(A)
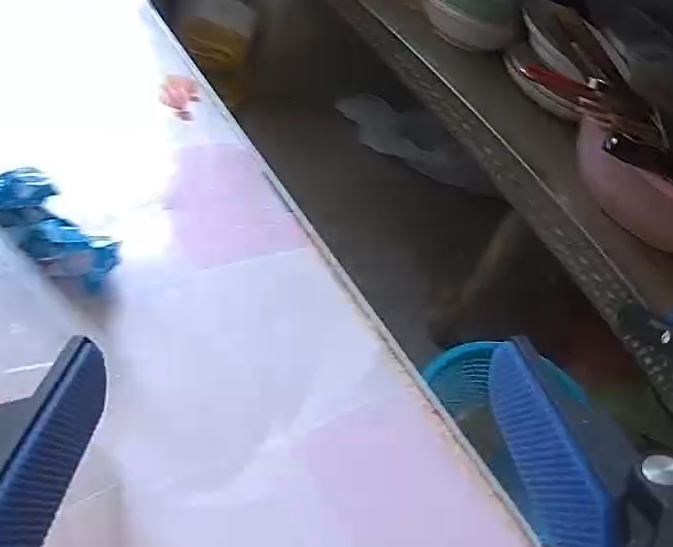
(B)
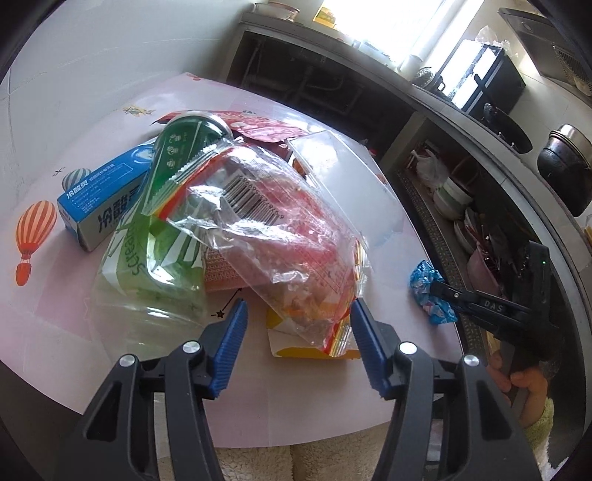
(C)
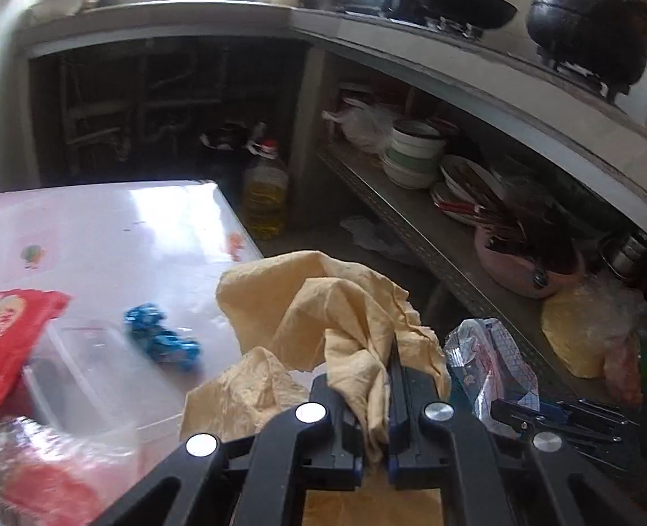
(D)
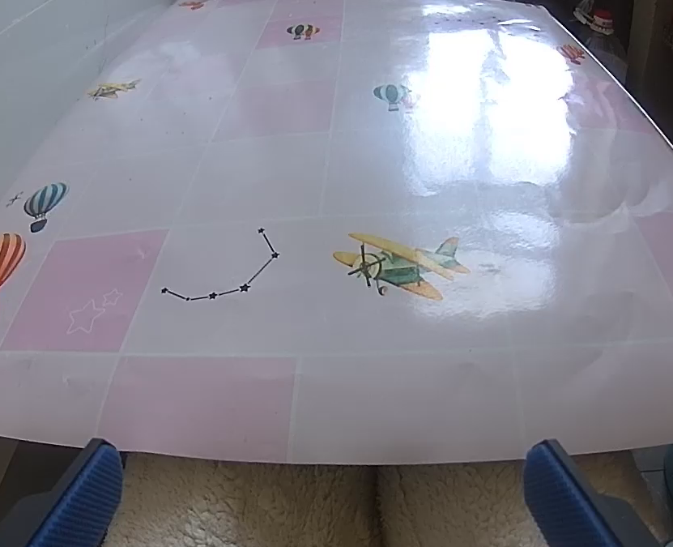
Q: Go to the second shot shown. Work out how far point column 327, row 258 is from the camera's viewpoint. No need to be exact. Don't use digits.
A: thirteen centimetres
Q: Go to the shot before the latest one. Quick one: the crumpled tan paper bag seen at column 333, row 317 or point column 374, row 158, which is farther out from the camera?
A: point column 374, row 158
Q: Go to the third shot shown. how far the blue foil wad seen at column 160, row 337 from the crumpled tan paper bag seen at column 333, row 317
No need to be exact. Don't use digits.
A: twenty-two centimetres
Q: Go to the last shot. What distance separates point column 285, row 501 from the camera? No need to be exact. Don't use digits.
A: twenty centimetres
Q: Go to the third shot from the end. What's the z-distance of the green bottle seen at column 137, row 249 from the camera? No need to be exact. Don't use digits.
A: nine centimetres
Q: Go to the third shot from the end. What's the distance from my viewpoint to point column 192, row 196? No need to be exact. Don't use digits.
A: eleven centimetres
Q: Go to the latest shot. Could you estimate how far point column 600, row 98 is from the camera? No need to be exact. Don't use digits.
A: thirty-seven centimetres
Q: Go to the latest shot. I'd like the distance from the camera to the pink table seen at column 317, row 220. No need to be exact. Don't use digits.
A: twenty-nine centimetres
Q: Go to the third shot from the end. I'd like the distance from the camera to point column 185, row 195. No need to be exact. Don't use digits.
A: ten centimetres
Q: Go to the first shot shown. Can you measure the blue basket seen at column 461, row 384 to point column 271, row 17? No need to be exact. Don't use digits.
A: seventy-seven centimetres
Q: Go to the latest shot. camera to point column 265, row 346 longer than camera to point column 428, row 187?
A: nope
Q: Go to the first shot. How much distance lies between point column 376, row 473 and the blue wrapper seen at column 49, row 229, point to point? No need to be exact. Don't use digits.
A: eighteen centimetres
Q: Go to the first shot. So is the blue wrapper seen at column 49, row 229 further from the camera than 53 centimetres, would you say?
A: nope
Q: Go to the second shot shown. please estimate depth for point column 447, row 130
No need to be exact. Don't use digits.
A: sixty-seven centimetres
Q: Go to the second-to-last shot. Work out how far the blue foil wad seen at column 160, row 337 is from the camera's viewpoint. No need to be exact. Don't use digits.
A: twenty-eight centimetres
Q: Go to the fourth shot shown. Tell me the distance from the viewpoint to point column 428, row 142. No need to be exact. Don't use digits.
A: thirty-four centimetres
